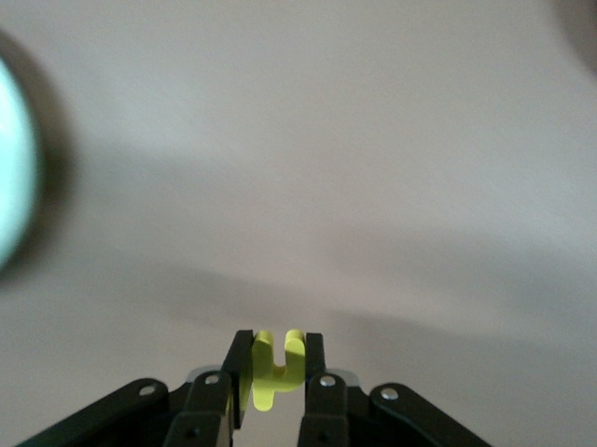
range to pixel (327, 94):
22.4 centimetres
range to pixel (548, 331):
22.9 centimetres
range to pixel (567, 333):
22.8 centimetres
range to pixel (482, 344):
23.3 centimetres
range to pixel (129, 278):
24.6 centimetres
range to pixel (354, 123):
22.4 centimetres
